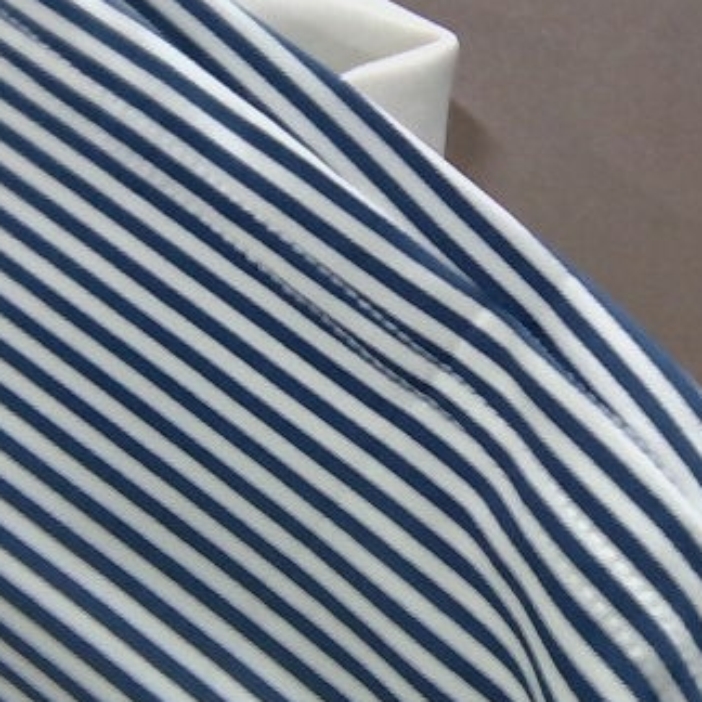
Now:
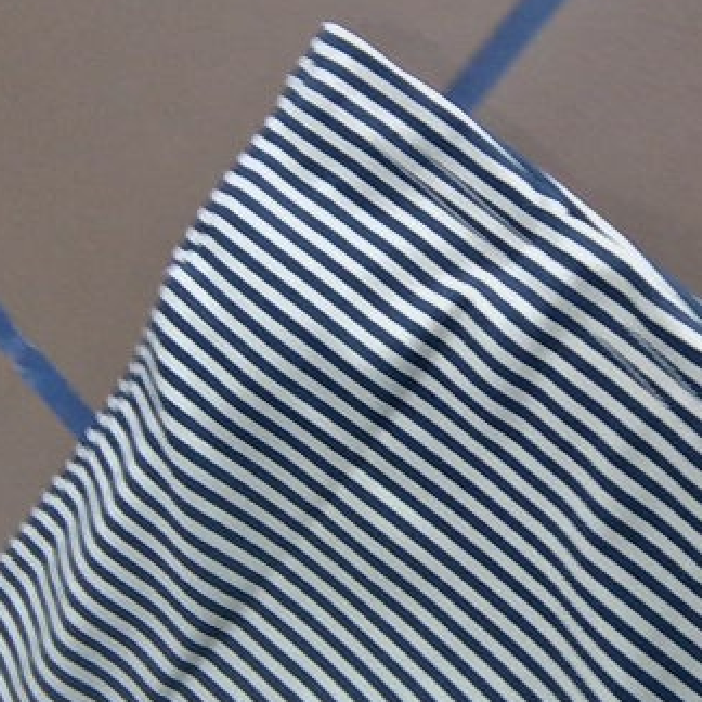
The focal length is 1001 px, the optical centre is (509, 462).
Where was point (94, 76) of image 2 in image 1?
out of view
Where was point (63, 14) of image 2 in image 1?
out of view
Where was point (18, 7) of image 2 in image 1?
out of view
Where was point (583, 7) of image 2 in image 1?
out of view
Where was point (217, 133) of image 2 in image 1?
out of view
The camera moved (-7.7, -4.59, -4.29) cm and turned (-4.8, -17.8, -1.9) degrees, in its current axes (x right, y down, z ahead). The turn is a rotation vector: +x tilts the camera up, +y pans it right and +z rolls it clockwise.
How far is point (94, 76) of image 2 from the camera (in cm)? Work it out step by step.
Same point in image 1: out of view, so can't triangulate
Estimated depth: about 29.7 cm
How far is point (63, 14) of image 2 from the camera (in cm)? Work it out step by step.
Same point in image 1: out of view, so can't triangulate
Estimated depth: about 30.1 cm
